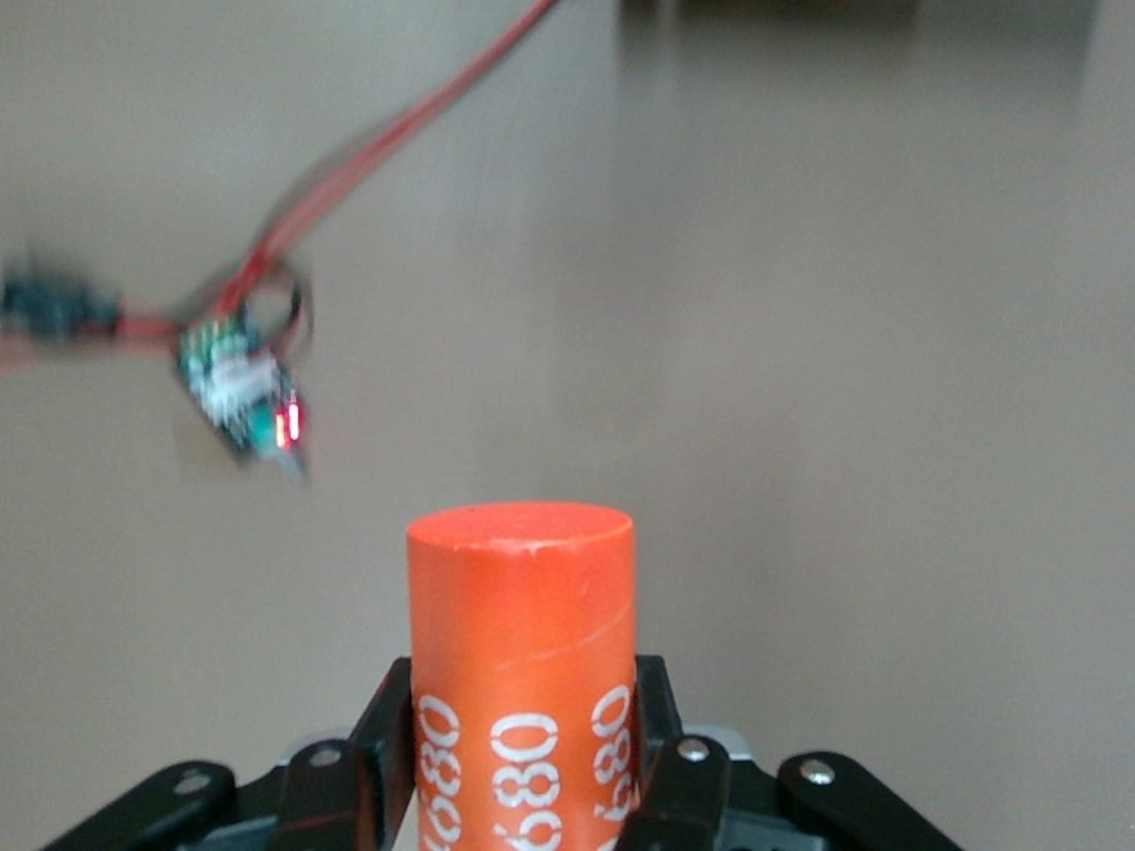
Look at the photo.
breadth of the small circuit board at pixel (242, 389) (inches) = 1.4
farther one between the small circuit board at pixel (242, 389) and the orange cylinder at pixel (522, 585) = small circuit board
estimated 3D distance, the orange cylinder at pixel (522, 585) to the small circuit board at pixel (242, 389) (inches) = 8.0
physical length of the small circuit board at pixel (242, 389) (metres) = 0.072
